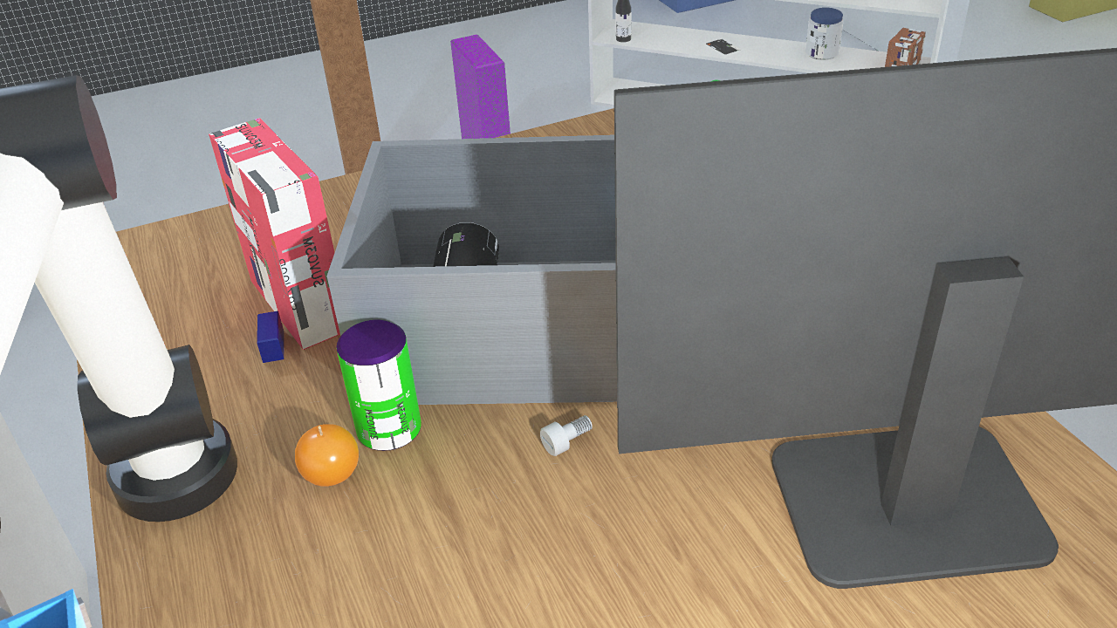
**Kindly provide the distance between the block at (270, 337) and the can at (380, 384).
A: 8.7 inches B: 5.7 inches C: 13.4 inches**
A

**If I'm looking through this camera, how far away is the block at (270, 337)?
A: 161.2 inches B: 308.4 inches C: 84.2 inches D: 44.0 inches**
D

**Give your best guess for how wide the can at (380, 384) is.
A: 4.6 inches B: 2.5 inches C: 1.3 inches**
B

